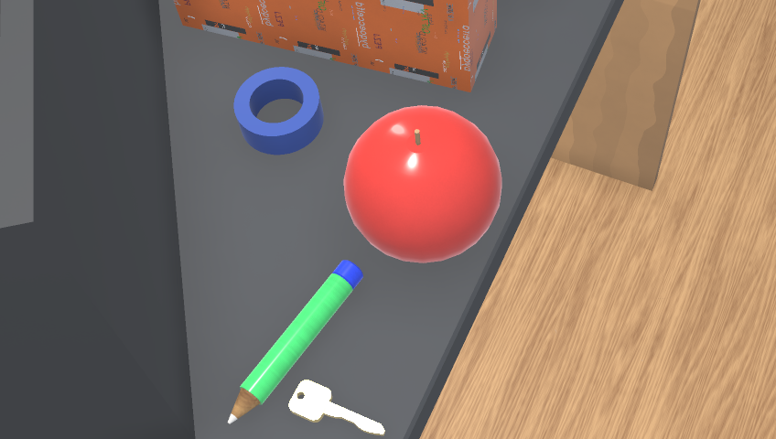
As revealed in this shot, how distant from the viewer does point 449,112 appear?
0.544 metres

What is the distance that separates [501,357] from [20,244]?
0.982 m

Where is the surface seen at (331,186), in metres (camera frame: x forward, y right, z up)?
(0.606, -0.032, 0.019)

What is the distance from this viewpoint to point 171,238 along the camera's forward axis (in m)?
0.577

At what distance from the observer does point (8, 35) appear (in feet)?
1.278

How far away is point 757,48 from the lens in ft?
4.900

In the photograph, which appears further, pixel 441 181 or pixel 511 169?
pixel 511 169

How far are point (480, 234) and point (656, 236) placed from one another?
0.865 m

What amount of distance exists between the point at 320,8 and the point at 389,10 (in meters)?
0.045

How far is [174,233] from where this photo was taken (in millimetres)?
587

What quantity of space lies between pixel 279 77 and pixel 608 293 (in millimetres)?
793

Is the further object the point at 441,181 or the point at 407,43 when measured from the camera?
the point at 407,43

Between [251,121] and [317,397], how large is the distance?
0.559ft

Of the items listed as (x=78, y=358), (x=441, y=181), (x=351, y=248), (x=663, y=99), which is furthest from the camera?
(x=663, y=99)

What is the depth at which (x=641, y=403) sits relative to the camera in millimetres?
1244

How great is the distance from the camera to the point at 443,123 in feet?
1.744

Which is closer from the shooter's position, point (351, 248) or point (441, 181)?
point (441, 181)

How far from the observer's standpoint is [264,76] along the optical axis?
2.058 ft

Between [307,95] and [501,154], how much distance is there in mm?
118

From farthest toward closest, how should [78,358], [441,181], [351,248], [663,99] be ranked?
[663,99] > [351,248] > [441,181] > [78,358]

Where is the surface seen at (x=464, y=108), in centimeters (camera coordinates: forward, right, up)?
(62.6, 4.5, 6.6)

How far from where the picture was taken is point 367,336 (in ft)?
1.826

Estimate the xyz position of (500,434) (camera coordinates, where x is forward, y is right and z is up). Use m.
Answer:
(1.240, 0.131, -0.253)
